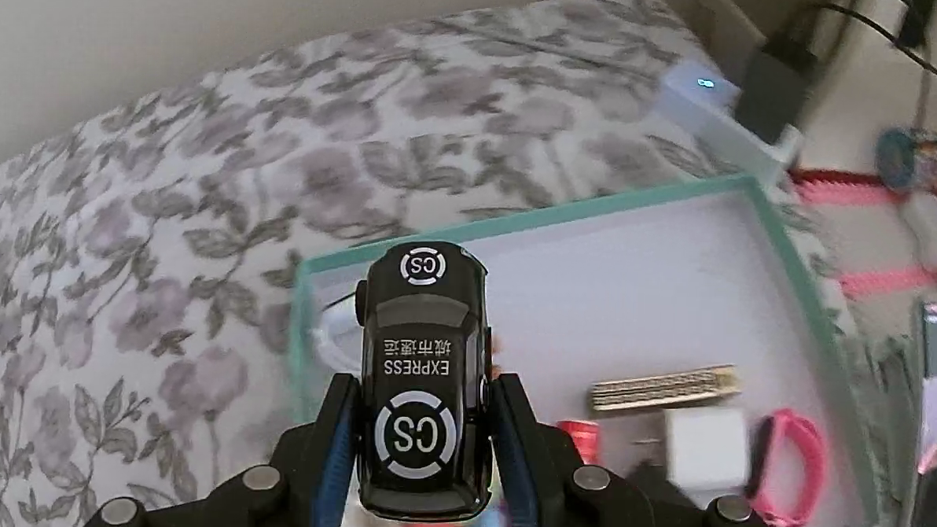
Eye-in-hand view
**Question:** the white cube seen at (702, 450) vs the teal-rimmed box seen at (791, 259), which is further away
**Answer:** teal-rimmed box

**Question:** How far is the teal-rimmed box seen at (791, 259) located from the white cube seen at (702, 450), in millimetres?
**Answer:** 133

**Question:** Before the grasp: does the black toy car seen at (421, 381) fit within a 10 mm grip aperture? True or false?
**Answer:** False.

**Question:** Can you tell me whether the black toy car seen at (421, 381) or the ribbed brown bar seen at (662, 386) is closer to the camera?
**Answer:** black toy car

